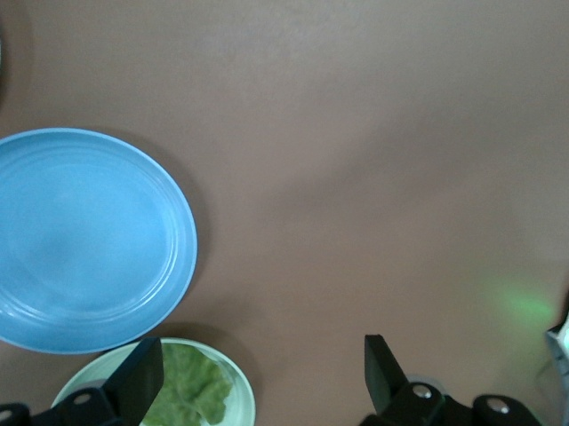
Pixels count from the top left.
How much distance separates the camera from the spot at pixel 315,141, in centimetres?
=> 35.0 centimetres
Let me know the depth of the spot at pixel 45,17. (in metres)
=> 0.270 metres
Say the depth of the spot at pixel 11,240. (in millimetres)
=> 289 millimetres
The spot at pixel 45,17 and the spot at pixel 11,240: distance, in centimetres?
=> 18.5 centimetres
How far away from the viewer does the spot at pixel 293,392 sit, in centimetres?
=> 40.7 centimetres
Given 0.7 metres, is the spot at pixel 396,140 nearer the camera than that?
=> yes
